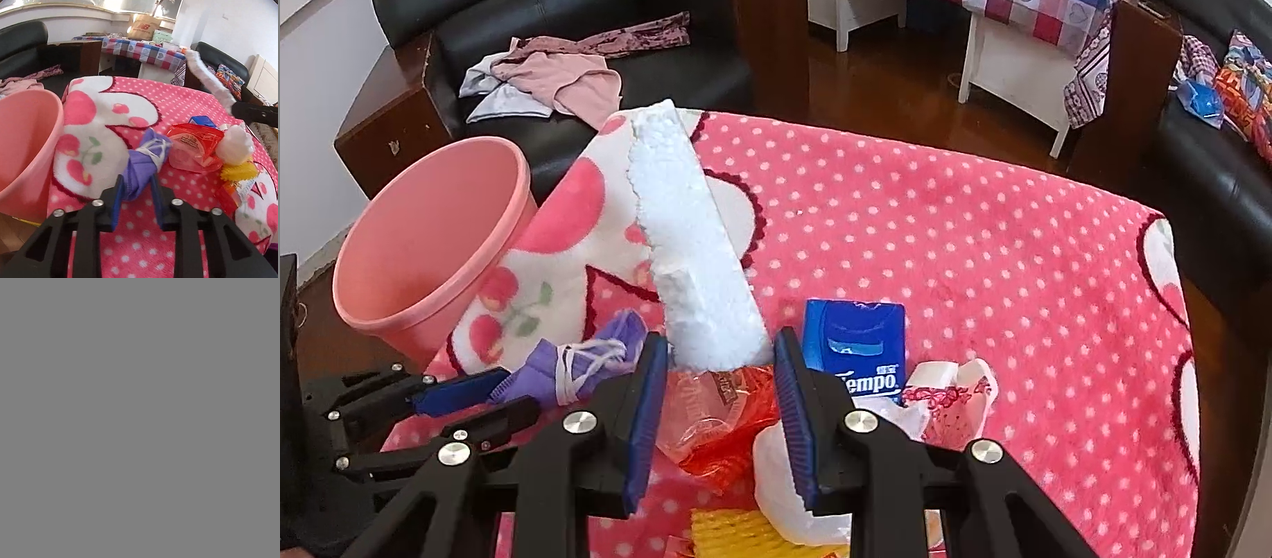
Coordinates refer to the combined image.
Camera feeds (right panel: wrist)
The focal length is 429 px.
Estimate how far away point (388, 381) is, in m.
0.171
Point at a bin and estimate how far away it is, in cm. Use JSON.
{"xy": [433, 246], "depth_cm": 41.0}
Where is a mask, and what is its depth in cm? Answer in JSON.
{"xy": [586, 364], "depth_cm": 20.7}
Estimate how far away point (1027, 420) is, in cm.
17.2
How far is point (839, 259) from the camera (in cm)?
26.1
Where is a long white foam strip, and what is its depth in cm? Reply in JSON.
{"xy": [691, 246], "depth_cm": 13.5}
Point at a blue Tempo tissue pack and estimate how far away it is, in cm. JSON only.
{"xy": [856, 344], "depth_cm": 19.5}
